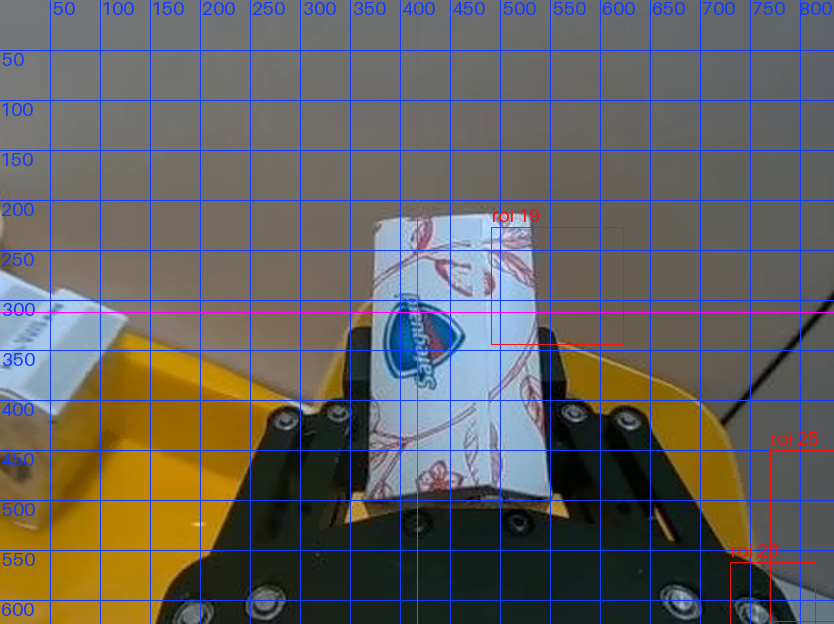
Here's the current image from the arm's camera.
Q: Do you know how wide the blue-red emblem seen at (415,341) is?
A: 1.4 centimeters
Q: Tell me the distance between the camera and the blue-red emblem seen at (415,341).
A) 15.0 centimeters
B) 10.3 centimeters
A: A
